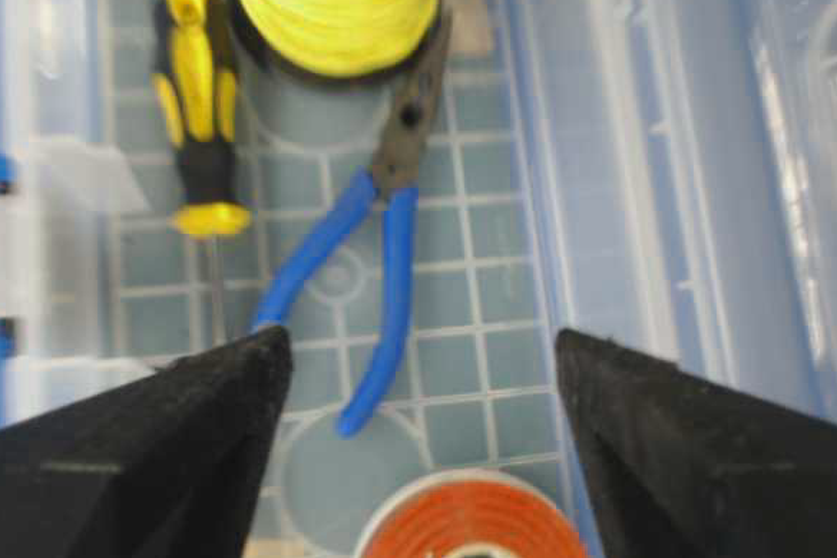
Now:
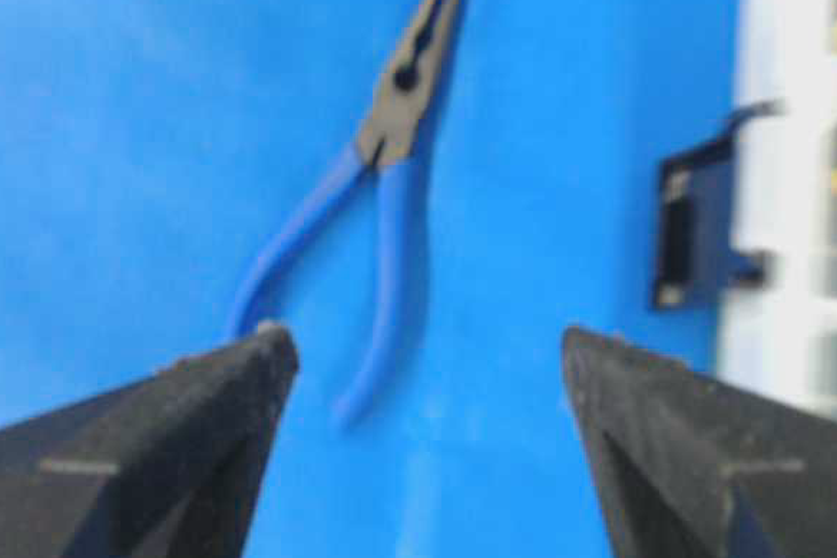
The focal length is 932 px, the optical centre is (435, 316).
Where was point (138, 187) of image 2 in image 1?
out of view
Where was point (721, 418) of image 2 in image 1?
on the gripper
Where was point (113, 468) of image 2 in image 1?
on the gripper
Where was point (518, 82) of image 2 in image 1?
out of view
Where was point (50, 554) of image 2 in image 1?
on the gripper
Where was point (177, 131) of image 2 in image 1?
out of view
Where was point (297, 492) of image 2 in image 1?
out of view
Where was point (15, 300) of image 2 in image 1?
out of view
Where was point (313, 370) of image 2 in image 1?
out of view
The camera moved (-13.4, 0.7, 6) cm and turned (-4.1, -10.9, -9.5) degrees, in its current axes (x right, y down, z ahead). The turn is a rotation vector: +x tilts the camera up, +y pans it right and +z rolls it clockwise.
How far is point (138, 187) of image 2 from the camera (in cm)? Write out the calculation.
In image 1: out of view, so can't triangulate
Depth ≈ 30.8 cm
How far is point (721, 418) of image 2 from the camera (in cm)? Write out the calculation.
In image 1: it moves with the camera, so can't triangulate
Depth ≈ 10.6 cm
